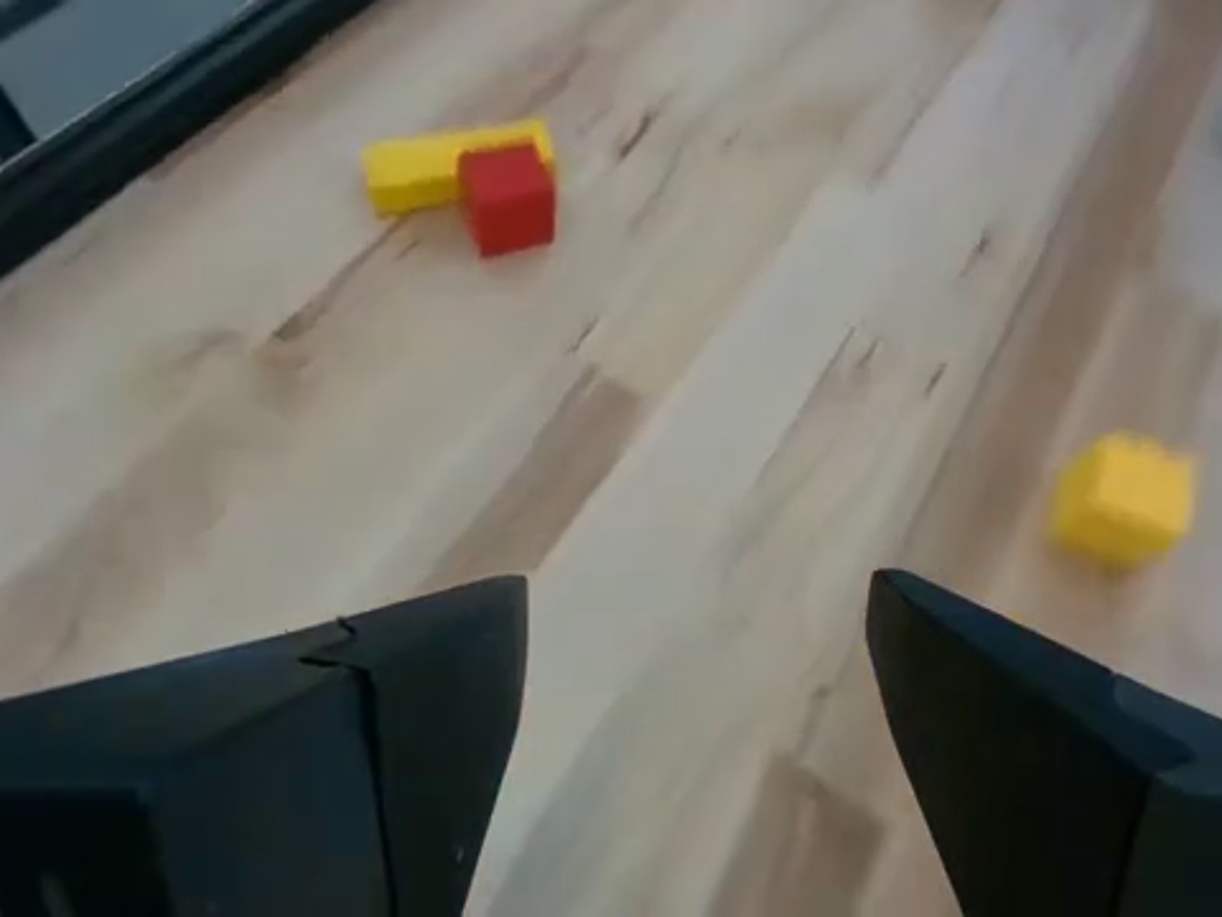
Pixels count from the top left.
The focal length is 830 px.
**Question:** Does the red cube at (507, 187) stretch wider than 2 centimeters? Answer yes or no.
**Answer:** yes

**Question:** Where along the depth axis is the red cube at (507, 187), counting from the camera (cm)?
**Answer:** 30.5

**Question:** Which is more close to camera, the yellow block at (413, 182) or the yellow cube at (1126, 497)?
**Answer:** yellow cube

